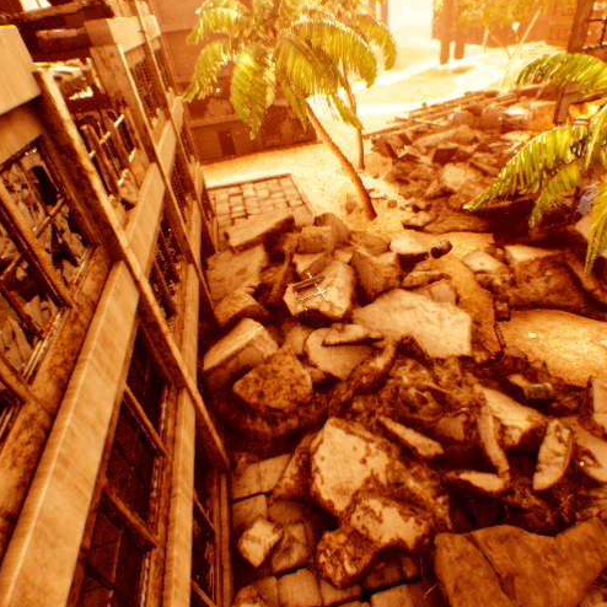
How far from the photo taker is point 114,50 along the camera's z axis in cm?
871

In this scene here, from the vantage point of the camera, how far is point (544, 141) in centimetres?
777

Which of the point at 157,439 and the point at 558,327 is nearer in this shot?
the point at 157,439

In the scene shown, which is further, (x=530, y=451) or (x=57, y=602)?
(x=530, y=451)

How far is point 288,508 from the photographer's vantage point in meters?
9.26

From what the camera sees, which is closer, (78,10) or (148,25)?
(78,10)

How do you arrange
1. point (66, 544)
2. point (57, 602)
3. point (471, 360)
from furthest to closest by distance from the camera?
point (471, 360), point (66, 544), point (57, 602)

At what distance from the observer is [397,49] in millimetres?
73111

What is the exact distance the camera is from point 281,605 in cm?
797

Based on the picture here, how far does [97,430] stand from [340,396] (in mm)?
6974

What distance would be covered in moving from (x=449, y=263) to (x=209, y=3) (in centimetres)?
1520

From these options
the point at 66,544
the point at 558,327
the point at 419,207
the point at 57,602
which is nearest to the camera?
the point at 57,602

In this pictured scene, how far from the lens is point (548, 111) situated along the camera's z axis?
25.5m

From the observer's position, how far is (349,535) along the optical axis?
826cm

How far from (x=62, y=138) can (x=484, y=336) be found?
13047 millimetres

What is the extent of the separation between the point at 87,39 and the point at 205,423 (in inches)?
342

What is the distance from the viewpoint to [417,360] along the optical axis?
1125 cm

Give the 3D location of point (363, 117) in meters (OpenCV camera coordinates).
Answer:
(6.25, -19.17, 39.40)

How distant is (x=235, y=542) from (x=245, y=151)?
3019 cm

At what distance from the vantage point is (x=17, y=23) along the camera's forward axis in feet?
28.2

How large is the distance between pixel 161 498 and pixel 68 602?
8.10 feet

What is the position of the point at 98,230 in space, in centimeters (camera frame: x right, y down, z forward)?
(-293, -107, 589)

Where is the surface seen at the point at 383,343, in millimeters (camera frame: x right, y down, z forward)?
(2546, 1219, 12099)
